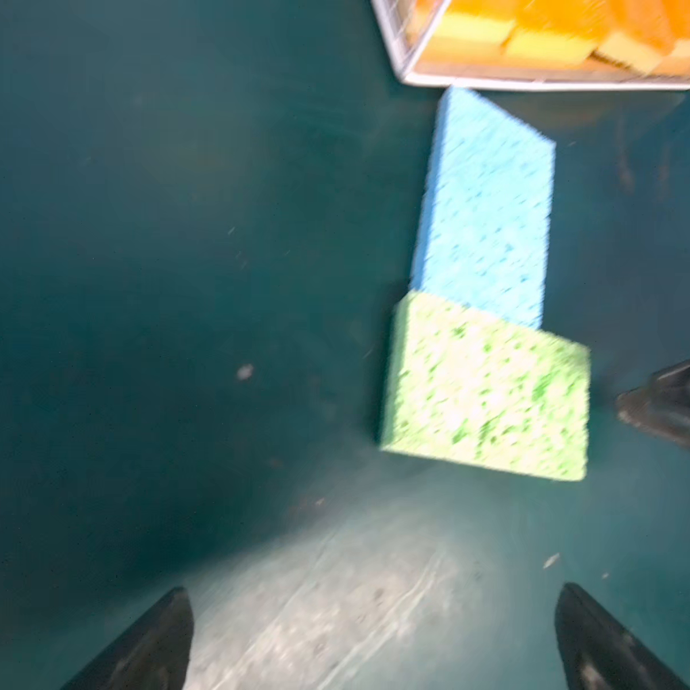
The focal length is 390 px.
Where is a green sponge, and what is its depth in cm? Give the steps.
Position in the image: (486, 396)
Endpoints: (478, 465), (502, 320)
Size in the image = sqrt((502 - 478)^2 + (465 - 320)^2) = 147 px
Actual size ≈ 7.0 cm
Depth = focal length * actual size / size in the image = 390 * 7.0 / 147 = 18.6 cm
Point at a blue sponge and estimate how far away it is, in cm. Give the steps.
Position in the image: (482, 245)
Endpoints: (474, 307), (506, 113)
Size in the image = sqrt((506 - 474)^2 + (307 - 113)^2) = 197 px
Actual size ≈ 11.1 cm
Depth = focal length * actual size / size in the image = 390 * 11.1 / 197 = 22.0 cm
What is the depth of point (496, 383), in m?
0.20
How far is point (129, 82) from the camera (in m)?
0.16
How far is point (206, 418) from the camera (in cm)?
15.7
